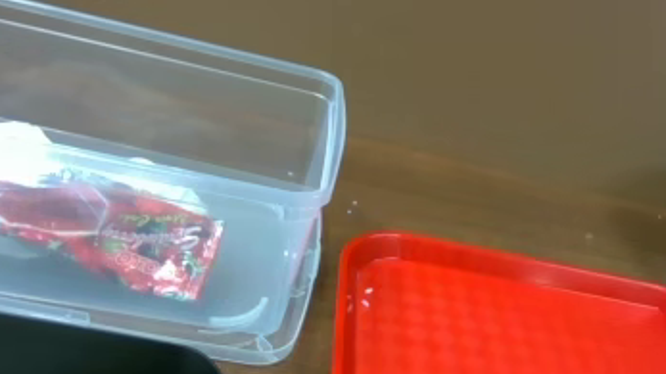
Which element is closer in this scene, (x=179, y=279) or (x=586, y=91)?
(x=179, y=279)

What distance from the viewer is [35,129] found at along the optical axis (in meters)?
0.394

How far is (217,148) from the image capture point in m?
0.478

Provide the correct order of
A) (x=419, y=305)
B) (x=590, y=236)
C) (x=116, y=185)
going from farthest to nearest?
(x=590, y=236) → (x=419, y=305) → (x=116, y=185)

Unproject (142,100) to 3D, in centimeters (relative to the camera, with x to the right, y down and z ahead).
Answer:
(-13.1, -6.0, 46.0)

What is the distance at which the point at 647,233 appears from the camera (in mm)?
572

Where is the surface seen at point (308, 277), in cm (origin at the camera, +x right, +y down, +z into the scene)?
(-1.5, 5.7, 39.8)

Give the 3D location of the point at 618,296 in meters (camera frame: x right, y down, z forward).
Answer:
(0.221, 0.085, 0.455)

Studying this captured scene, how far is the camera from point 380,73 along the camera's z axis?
59.2cm

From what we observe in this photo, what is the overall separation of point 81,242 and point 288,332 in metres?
0.115

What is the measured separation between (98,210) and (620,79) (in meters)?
0.490

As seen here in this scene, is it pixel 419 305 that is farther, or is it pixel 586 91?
pixel 586 91

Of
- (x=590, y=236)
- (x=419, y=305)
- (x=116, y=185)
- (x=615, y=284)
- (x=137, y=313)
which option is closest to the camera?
(x=116, y=185)

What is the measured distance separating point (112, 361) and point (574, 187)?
50.0 cm

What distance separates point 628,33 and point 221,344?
0.464 meters

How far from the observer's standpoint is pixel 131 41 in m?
0.438

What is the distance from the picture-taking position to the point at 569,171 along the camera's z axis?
0.629 meters

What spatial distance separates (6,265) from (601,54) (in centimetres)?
50.8

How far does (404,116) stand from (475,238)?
166 millimetres

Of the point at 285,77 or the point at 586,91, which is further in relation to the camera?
the point at 586,91

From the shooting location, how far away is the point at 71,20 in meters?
0.435

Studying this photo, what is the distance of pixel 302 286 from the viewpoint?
0.388m

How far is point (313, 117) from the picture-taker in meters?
0.450
